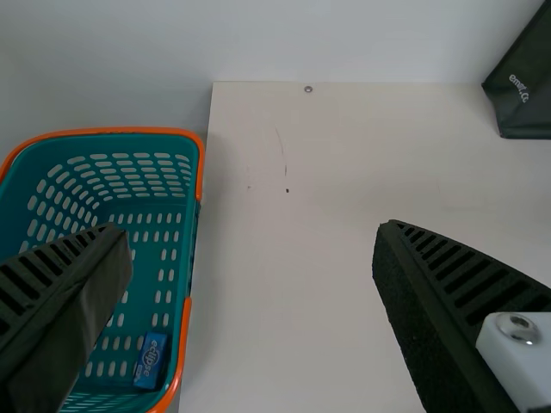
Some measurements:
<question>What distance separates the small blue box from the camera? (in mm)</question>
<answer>503 millimeters</answer>
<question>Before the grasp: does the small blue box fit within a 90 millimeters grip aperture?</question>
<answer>yes</answer>
